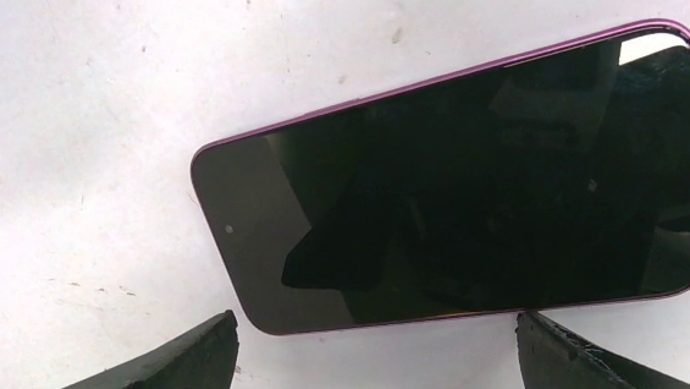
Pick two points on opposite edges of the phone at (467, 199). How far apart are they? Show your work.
Real span ≈ 7.2 cm
Opposite edges: (437, 78), (495, 310)
Span in pixels = √((495 - 437)² + (310 - 78)²) = 239 px
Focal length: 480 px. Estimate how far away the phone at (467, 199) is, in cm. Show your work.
Depth = focal length · real span / span in pixels = 480 · 7.2 / 239 = 14.5 cm
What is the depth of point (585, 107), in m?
0.124
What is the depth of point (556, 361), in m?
0.117
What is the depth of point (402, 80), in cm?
13.8
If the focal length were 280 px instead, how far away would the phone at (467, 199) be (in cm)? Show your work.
Depth = focal length · real span / span in pixels = 280 · 7.2 / 239 = 8.4 cm
